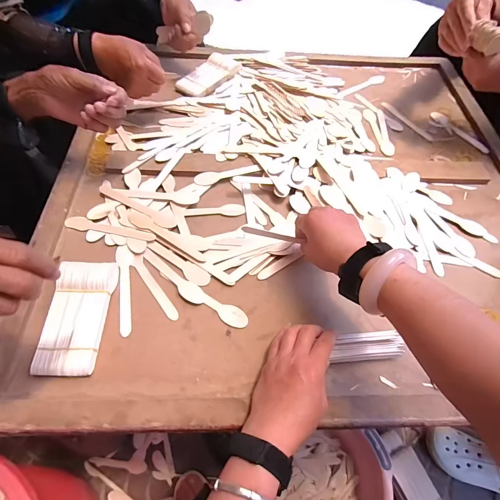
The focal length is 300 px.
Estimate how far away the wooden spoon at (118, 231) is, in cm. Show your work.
Opposite edges: (65, 220), (154, 240)
Actual size across the view ≈ 14.8 cm
Size in the image = √((154 - 65)² + (240 - 220)²) = 91 px
Depth = focal length × actual size / size in the image = 300 × 14.8 / 91 = 48.8 cm
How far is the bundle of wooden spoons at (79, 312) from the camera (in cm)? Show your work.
Opposite edges: (91, 262), (59, 376)
Actual size across the view ≈ 16.0 cm
Size in the image = √((91 - 59)² + (376 - 262)²) = 118 px
Depth = focal length × actual size / size in the image = 300 × 16.0 / 118 = 40.7 cm
